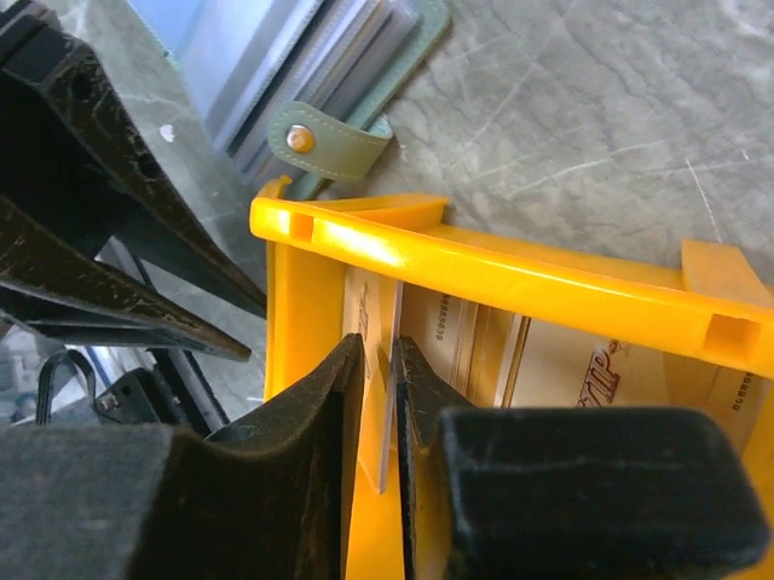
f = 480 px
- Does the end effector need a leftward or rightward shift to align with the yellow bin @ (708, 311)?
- Easy: right.
